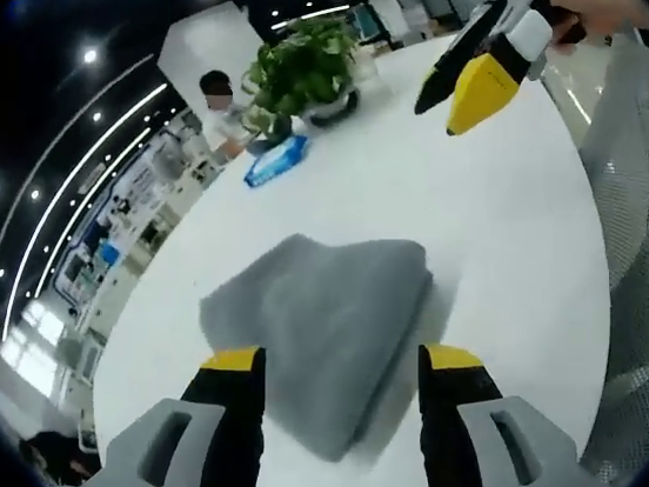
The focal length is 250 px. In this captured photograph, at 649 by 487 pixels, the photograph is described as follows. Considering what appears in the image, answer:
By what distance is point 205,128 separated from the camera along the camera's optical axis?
1634 mm

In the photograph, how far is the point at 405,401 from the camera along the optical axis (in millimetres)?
144

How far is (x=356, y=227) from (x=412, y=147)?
0.167 meters

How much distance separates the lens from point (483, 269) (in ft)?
0.569

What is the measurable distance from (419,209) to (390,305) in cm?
13.7

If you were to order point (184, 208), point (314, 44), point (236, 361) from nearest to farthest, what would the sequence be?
point (236, 361) < point (314, 44) < point (184, 208)

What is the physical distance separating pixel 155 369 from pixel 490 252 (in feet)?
1.764

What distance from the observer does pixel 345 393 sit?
0.138 m

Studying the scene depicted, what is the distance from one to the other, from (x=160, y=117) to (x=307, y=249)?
6097 mm

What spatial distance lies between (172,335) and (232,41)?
4003mm

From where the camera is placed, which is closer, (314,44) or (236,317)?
(236,317)

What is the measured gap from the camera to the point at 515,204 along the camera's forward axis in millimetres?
189

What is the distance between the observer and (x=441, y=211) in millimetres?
238

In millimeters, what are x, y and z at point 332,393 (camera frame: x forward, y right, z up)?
(140, 4, -96)

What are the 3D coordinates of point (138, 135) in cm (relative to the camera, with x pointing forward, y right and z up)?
(408.7, -426.0, 240.5)

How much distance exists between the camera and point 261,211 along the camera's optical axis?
48.4 centimetres

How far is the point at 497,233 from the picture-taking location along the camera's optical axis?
0.604ft

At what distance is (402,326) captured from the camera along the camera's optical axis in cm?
15.8

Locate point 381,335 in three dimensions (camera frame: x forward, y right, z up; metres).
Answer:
(0.153, 0.037, -0.060)

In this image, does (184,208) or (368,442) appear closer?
(368,442)

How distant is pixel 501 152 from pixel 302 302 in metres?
0.289

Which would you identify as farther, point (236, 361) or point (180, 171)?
point (180, 171)

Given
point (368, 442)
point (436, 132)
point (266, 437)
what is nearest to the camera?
point (368, 442)
